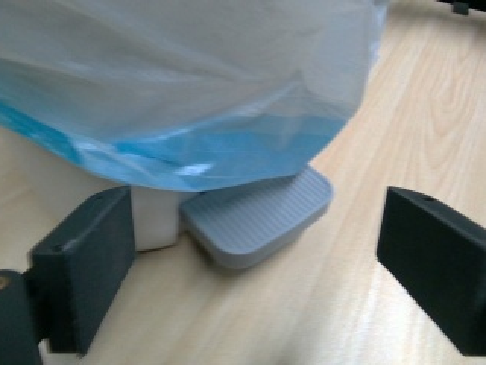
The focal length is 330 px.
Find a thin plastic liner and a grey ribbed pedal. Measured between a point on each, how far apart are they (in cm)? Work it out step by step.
Thin plastic liner: pixel (161, 66), depth ~ 9.5 cm
Grey ribbed pedal: pixel (246, 218), depth ~ 14.8 cm
Difference in the image plane ~ 5.7 cm
Depth difference = 14.8 - 9.5 = 5.3 cm
Straight-line distance = sqrt(difference in the image plane**2 + depth difference**2) = sqrt(5.7**2 + 5.3**2) = 7.8 cm
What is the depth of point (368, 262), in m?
0.167
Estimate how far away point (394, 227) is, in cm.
9.2
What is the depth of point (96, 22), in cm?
8.3
